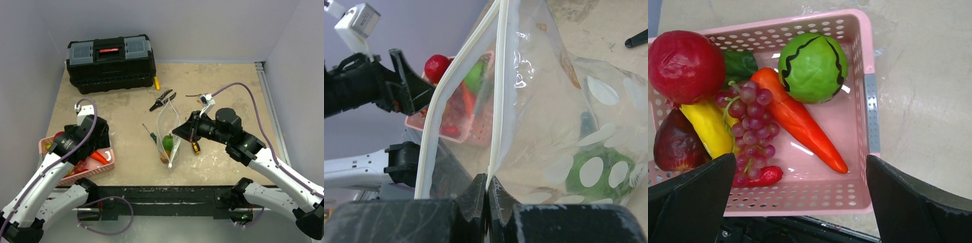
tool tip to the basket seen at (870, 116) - 10.3 centimetres
